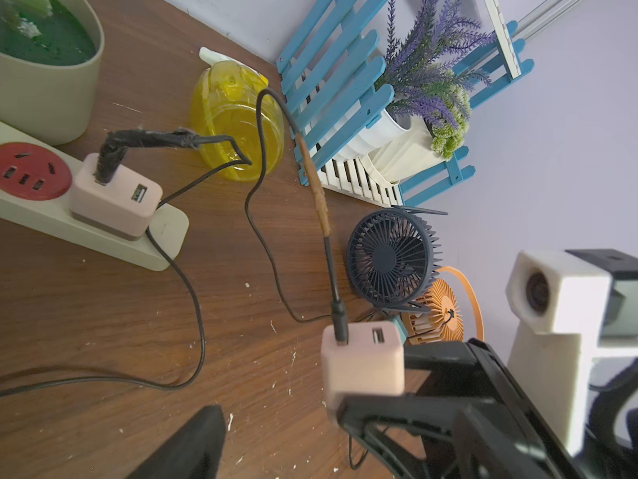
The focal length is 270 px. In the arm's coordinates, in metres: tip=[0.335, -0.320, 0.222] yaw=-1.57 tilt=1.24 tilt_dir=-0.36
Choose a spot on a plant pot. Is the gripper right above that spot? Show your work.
Plant pot: pixel (36, 104)
Where the gripper would land: (153, 433)
Error right in the picture ≈ -0.149 m
Error up in the picture ≈ 0.163 m
Picture right, in the arm's axes = (cos(yaw), sin(yaw)) = (cos(-1.57), sin(-1.57)) = (0.001, -1.000)
Picture up, in the arm's axes = (-sin(yaw), cos(yaw)) = (1.000, 0.001)
Move = error right × picture right + error up × picture up = -0.149 × (0.001, -1.000) + 0.163 × (1.000, 0.001) = (0.163, 0.149) m
Goal = tip + move = (0.335, -0.320) + (0.163, 0.149) = (0.498, -0.171) m
Length of the move = √(0.163² + 0.149²) = 0.221 m
Lined up (within 0.02 m)? 0.221 ≥ 0.02, so no
